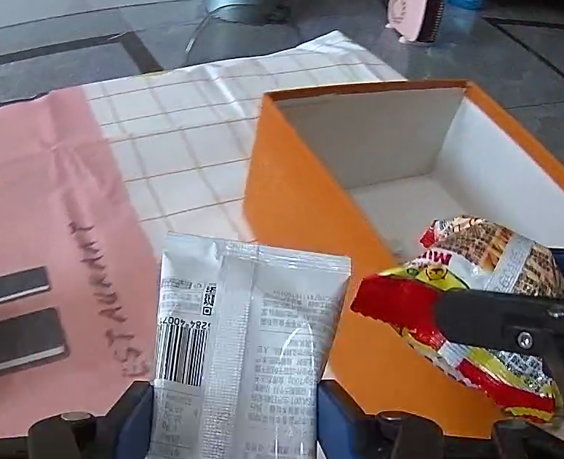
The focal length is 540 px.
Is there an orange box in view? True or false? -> true
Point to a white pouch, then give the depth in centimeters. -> [246, 332], 15.2 cm
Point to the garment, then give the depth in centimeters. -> not in this picture
